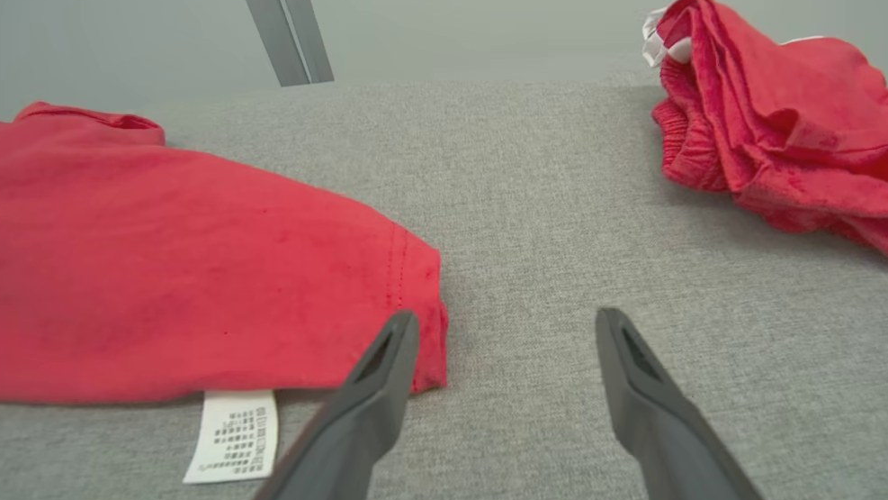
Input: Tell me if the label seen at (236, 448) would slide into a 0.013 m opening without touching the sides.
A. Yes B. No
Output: B
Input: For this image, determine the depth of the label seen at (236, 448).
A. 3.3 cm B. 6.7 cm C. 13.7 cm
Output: C
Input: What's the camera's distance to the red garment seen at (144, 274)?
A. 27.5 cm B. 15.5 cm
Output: B
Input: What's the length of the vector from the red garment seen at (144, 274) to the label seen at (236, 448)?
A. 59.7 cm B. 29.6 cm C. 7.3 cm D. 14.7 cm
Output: C
